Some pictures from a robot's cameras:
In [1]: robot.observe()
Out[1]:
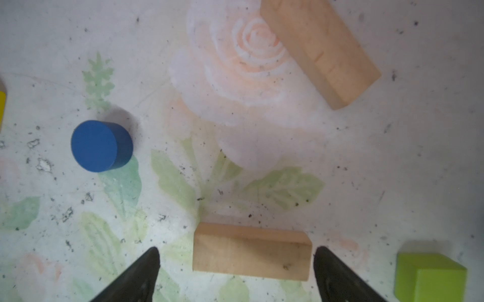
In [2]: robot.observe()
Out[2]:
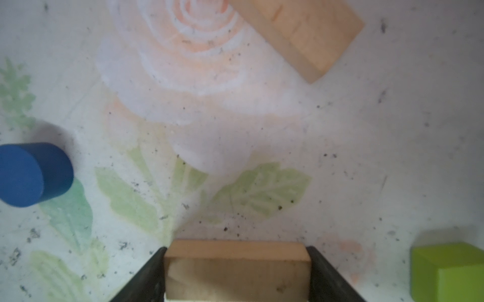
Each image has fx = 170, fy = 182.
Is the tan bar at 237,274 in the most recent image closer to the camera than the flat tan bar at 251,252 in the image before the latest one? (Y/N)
Y

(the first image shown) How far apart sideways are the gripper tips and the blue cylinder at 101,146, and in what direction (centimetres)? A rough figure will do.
Left: 8 cm

